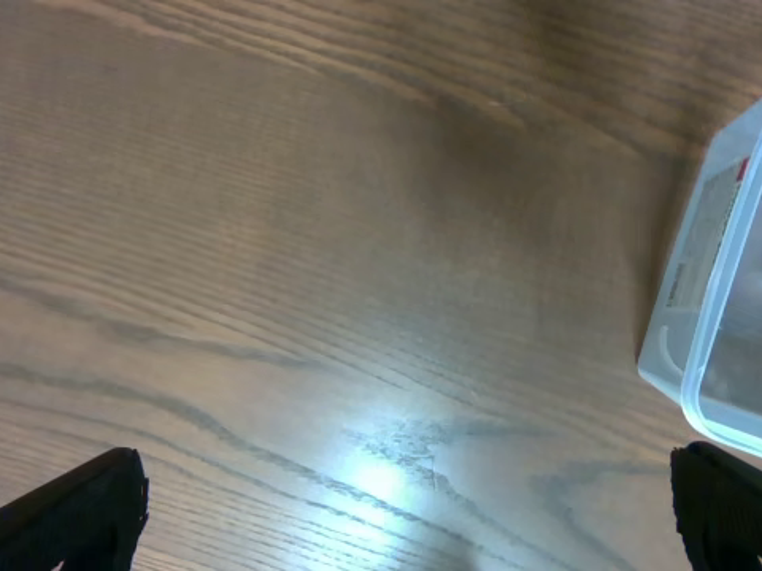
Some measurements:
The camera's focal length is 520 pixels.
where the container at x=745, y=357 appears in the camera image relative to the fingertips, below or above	above
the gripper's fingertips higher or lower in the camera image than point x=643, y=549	higher
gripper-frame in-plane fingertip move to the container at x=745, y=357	19.7 cm right; 10.6 cm down
